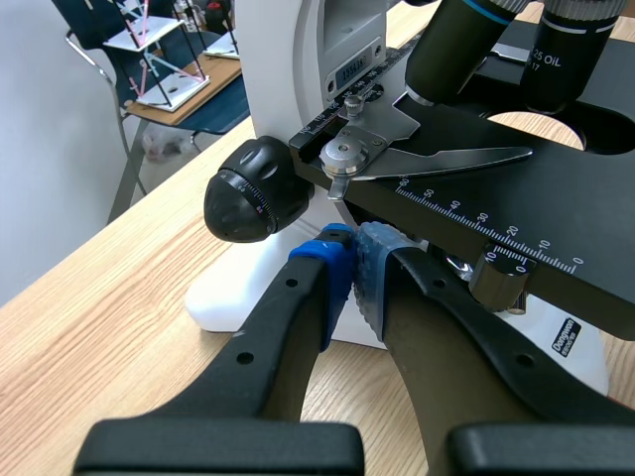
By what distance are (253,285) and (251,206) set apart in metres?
0.086

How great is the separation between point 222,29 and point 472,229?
1357 millimetres

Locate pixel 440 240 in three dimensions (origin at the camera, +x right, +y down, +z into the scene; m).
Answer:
(0.041, -0.002, 0.135)

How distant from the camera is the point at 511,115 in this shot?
43.3 centimetres

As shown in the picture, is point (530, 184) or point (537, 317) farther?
point (537, 317)

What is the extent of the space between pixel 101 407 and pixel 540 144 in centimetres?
33.0

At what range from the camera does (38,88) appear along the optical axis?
110.1cm

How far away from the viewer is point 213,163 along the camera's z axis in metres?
0.445

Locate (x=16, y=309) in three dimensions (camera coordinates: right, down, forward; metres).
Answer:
(-0.280, 0.060, 0.355)

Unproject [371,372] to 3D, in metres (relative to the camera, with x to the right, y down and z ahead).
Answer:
(0.037, 0.093, 0.284)

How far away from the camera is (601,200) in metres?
0.124

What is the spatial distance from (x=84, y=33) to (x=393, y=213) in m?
1.161

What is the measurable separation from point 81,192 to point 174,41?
0.556 meters

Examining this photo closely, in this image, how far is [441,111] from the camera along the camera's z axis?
15.8 cm

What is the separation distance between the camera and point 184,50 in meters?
1.158

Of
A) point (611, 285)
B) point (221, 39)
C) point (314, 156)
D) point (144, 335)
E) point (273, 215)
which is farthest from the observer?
point (221, 39)

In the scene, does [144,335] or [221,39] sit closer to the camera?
[144,335]

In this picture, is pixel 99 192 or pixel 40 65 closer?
pixel 40 65

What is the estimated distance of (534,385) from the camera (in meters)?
0.061

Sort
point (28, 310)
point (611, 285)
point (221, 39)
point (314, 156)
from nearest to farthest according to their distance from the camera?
1. point (611, 285)
2. point (314, 156)
3. point (28, 310)
4. point (221, 39)

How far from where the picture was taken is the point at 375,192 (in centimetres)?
14.1

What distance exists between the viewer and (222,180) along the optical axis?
21.0 centimetres

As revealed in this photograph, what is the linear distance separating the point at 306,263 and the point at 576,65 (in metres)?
0.131
